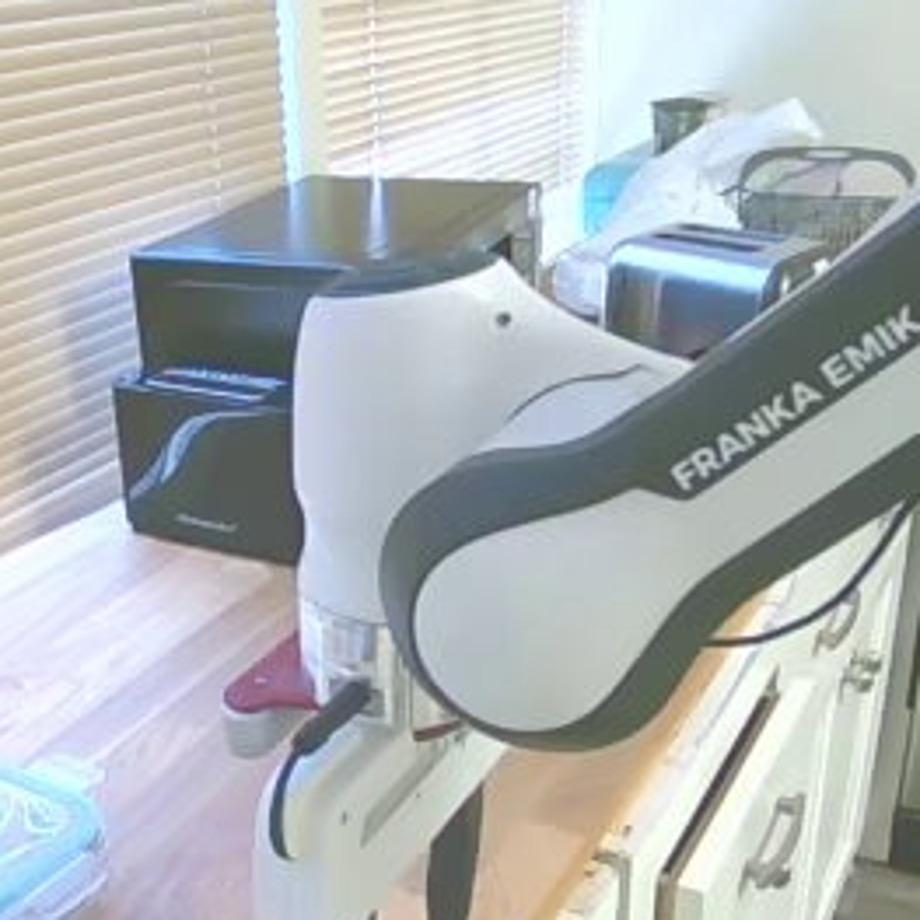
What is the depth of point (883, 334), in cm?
35.2
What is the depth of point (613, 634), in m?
0.40
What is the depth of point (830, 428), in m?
0.36
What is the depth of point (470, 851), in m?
0.68
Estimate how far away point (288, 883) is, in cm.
53.5
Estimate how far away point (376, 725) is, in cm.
55.6
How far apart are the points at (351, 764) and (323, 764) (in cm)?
1.1
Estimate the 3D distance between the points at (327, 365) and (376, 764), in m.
0.16
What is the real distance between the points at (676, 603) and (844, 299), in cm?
9.4
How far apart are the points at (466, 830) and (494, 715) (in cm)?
25.7
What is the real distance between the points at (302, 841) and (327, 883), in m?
0.02
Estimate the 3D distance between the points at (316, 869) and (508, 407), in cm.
18.8
